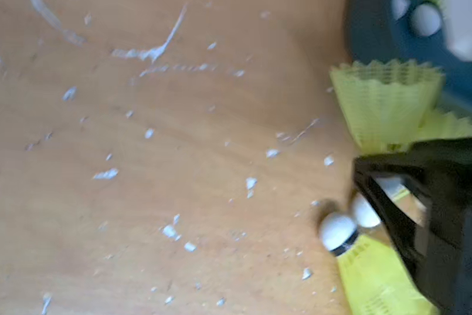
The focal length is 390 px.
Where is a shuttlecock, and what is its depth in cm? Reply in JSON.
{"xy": [386, 92], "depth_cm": 21.9}
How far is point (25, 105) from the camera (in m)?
0.209
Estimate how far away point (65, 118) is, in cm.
21.8
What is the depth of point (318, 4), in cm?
31.6
